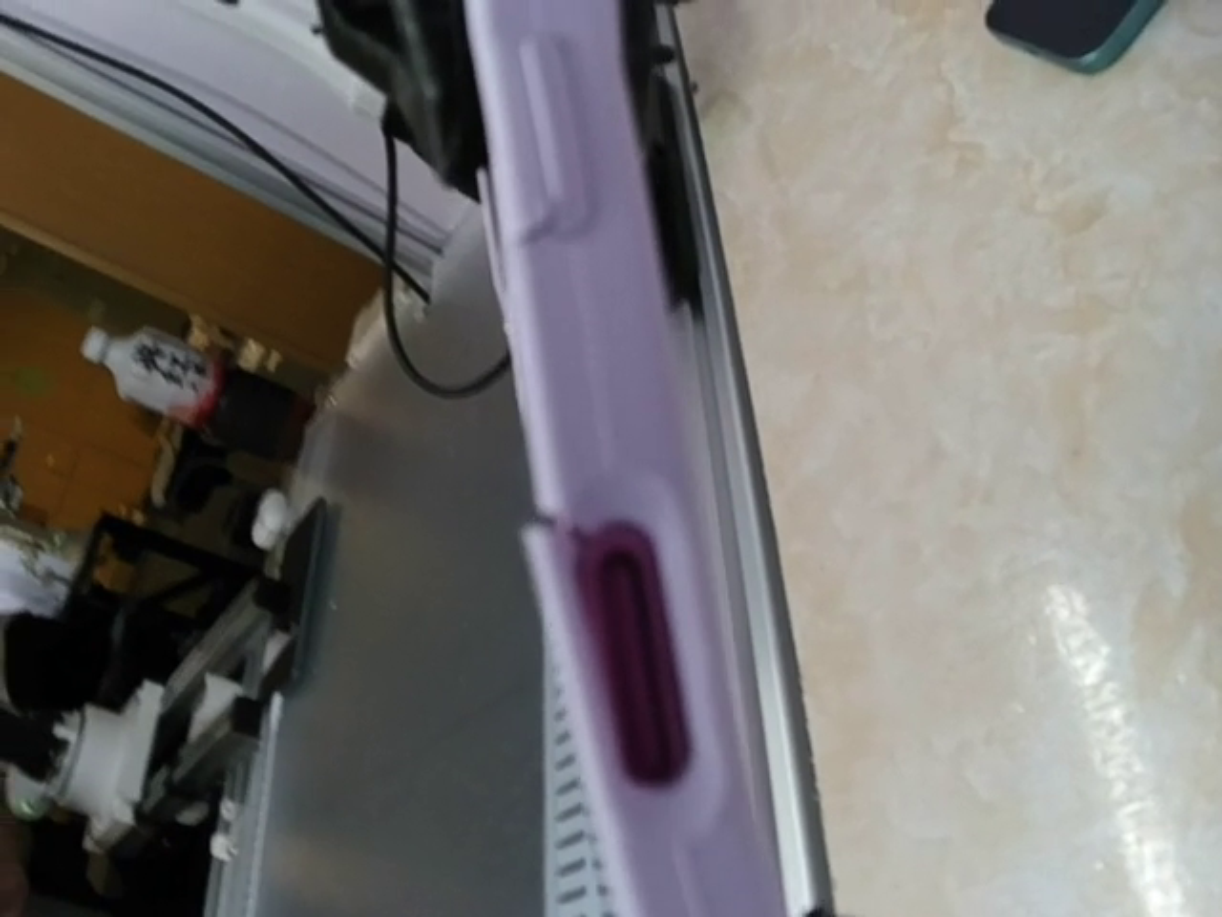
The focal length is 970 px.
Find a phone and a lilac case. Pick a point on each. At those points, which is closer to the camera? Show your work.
Phone: pixel (1083, 37), depth ≈ 28.5 cm
Lilac case: pixel (617, 553), depth ≈ 7.1 cm
Compare the depths: 7.1 < 28.5
Closer to the camera: lilac case
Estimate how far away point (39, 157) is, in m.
1.372
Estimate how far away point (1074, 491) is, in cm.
24.3
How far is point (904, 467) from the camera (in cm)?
29.7
